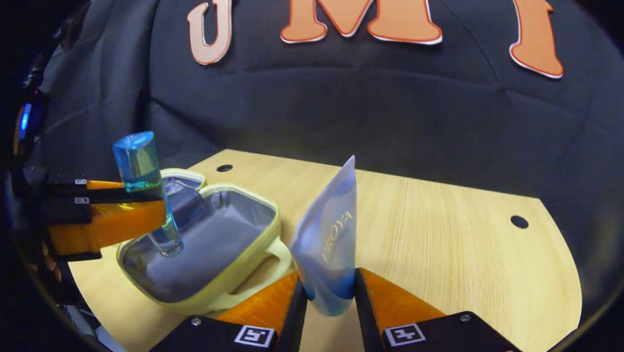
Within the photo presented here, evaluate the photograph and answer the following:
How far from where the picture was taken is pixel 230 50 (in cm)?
51.6

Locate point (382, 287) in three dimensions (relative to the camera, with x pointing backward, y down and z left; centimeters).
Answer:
(-11.1, 7.5, -4.0)

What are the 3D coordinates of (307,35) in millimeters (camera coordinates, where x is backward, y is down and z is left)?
(-409, -361, 16)

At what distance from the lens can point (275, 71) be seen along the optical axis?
506 millimetres

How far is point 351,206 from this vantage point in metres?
0.115

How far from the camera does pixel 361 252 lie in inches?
13.57

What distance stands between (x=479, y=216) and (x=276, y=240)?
16.59 inches

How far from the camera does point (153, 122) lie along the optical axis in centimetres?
83.1

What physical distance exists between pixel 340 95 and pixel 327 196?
437 millimetres

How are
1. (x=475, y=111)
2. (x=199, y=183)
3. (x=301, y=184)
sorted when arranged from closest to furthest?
(x=475, y=111) < (x=199, y=183) < (x=301, y=184)

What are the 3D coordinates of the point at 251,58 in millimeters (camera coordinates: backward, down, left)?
(-509, -359, 170)

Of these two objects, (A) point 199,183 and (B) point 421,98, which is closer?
(B) point 421,98

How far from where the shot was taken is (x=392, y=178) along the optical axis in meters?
0.553

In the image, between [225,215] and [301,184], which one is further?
[301,184]

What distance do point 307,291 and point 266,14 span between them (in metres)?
0.628

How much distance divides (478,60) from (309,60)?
37.1cm

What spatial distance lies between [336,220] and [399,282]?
260 millimetres

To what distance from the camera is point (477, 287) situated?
0.230 m

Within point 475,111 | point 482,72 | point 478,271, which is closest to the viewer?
point 478,271

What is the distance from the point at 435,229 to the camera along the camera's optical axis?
36.9cm

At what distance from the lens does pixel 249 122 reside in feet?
2.141

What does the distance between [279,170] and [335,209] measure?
1.785 feet
